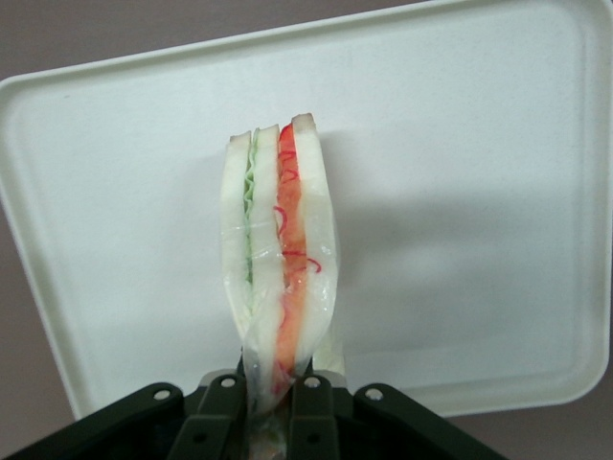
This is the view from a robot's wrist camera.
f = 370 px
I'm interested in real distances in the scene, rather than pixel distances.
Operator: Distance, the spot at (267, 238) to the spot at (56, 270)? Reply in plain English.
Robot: Best guess: 19.4 centimetres.
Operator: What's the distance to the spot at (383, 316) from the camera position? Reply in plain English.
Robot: It's 25.5 centimetres away.
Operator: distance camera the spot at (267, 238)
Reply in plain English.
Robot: 14.6 centimetres, roughly.
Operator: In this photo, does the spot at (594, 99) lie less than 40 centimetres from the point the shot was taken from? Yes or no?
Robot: yes
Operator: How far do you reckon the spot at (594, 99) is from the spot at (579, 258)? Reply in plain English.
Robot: roughly 9.8 centimetres
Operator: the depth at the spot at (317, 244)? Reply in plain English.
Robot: Somewhere near 14.5 centimetres.
